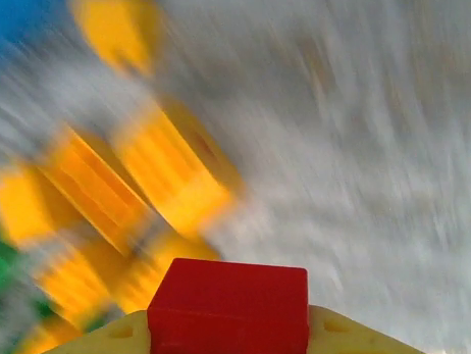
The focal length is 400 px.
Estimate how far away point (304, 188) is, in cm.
19.6
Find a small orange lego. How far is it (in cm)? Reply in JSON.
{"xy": [117, 17], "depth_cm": 19.0}
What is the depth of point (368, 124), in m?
0.184
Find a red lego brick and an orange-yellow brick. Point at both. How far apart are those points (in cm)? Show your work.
Red lego brick: at (228, 329), depth ≈ 7.1 cm
Orange-yellow brick: at (176, 163), depth ≈ 17.5 cm
Difference across the image ≈ 4.0 cm
Depth difference = 17.5 − 7.1 = 10.4 cm
Total distance = √(difference across the image² + depth difference²) = √(4.0² + 10.4²) = 11.1 cm
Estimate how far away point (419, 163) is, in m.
0.178
